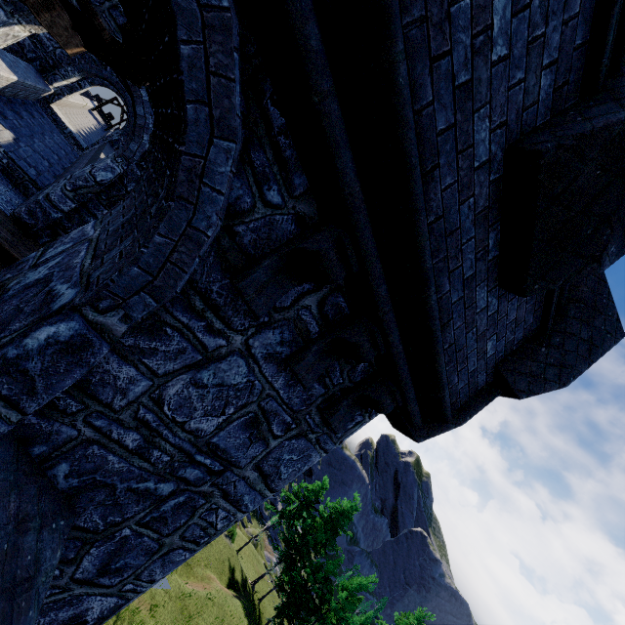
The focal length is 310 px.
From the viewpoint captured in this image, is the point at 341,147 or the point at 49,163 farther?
the point at 49,163

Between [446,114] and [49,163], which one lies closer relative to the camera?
[446,114]

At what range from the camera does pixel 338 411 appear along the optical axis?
137 inches

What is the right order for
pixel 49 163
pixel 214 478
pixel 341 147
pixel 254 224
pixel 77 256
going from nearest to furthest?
pixel 341 147
pixel 254 224
pixel 77 256
pixel 214 478
pixel 49 163

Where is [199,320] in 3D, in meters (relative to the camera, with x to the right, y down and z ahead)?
(-0.84, 0.06, 2.33)

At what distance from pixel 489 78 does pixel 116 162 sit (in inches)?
346

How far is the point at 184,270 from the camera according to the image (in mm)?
2018

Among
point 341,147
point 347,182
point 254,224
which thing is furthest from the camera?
point 254,224

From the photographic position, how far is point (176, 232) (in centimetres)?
189

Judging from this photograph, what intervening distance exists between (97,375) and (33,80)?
648 inches

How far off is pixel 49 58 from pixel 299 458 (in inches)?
827

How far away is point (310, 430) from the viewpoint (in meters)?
3.65

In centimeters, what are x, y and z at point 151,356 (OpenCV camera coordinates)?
(-118, 33, 229)

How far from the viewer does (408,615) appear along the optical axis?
104 ft

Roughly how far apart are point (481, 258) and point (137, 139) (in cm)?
873

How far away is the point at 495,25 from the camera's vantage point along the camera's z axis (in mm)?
1759

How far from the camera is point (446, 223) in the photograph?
7.67 feet

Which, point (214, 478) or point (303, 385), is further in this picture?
point (214, 478)

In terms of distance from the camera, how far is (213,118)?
1697 mm

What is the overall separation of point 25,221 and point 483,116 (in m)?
9.77

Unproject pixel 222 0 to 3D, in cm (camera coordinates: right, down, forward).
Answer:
(-43, -149, 149)

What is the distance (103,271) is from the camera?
2057 mm

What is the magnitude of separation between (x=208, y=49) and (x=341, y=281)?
5.86 ft
